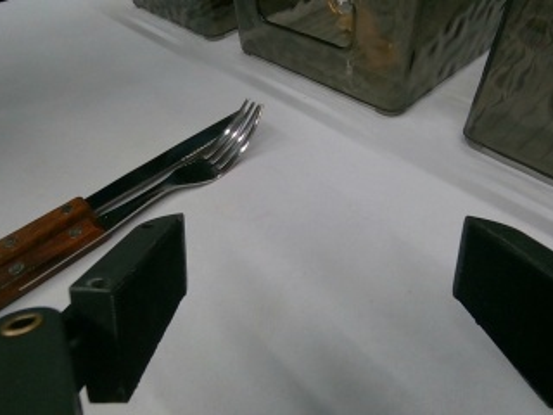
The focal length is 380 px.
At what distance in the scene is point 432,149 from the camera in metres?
0.20

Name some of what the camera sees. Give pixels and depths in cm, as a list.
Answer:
- knife (137,182): 19.8 cm

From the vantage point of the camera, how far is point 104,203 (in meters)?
0.19

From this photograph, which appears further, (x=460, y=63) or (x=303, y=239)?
(x=460, y=63)

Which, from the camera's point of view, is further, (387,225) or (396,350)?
(387,225)

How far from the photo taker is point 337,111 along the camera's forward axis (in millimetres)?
231

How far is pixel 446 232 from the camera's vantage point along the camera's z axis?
0.536 feet

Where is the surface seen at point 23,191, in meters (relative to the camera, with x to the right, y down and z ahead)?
(-0.142, -0.009, 0.212)

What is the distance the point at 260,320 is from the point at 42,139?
0.653ft

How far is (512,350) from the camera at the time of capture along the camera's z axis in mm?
79

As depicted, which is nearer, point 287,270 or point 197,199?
point 287,270

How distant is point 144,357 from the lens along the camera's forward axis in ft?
0.24

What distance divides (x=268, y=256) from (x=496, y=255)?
9.8 cm

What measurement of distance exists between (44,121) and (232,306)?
20.6cm

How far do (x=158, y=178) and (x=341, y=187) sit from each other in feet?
0.31

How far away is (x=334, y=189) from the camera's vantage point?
7.39 inches

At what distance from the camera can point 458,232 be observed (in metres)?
0.16

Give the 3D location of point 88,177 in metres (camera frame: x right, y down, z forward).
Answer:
(-0.106, -0.017, 0.215)
